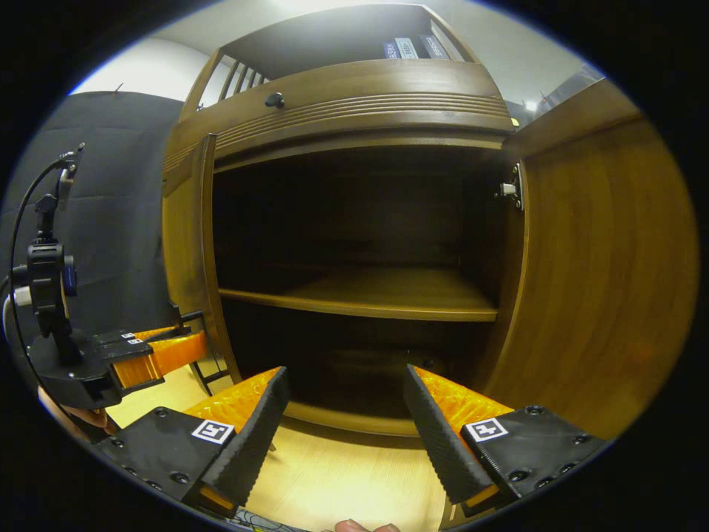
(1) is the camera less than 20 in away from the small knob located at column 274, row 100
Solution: yes
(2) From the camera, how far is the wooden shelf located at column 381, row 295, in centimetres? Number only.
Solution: 32.7
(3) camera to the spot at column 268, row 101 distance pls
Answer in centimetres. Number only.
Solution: 22.4
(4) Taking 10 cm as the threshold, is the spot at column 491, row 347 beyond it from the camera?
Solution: yes
